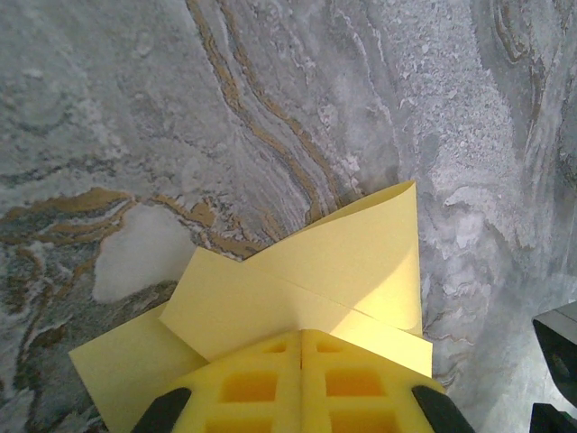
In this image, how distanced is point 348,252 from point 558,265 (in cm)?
23.8

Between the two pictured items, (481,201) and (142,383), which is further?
(481,201)

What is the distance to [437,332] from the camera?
147 millimetres

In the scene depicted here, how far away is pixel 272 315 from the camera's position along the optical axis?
0.086 m

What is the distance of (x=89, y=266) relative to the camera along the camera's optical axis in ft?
0.198

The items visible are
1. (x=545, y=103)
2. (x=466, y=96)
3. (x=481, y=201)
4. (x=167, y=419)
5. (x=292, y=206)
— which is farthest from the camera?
(x=545, y=103)

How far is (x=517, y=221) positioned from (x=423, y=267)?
9.3cm

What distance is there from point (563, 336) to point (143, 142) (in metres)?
0.171

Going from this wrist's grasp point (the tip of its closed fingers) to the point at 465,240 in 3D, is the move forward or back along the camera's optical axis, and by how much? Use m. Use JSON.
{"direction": "forward", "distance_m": 0.058}

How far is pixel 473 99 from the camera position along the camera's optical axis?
0.450ft

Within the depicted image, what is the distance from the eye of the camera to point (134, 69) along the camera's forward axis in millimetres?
60

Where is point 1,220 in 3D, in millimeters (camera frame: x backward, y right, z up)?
(-52, -43, -1)

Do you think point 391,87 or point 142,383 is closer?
point 142,383

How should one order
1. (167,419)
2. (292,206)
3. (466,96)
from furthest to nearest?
1. (466,96)
2. (292,206)
3. (167,419)

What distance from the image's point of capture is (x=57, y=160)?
0.055m

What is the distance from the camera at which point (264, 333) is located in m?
0.085

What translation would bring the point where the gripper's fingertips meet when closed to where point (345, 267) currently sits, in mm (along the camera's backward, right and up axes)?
(-6, 13, 21)

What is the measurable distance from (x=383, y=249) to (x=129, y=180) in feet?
0.245

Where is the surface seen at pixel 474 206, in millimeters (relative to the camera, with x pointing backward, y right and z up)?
(-151, 78, 5)

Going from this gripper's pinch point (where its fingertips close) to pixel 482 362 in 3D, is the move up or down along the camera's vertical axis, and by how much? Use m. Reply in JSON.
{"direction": "down", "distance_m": 0.042}

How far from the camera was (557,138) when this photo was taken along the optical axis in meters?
0.210

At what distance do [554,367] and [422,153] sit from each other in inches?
4.77

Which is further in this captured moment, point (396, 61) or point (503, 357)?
point (503, 357)

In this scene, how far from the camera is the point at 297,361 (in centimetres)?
7.3

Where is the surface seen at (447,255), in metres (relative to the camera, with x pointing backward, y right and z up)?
(-0.142, 0.062, -0.016)

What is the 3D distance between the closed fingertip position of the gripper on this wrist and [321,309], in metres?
0.012

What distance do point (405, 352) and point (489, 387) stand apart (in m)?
0.113
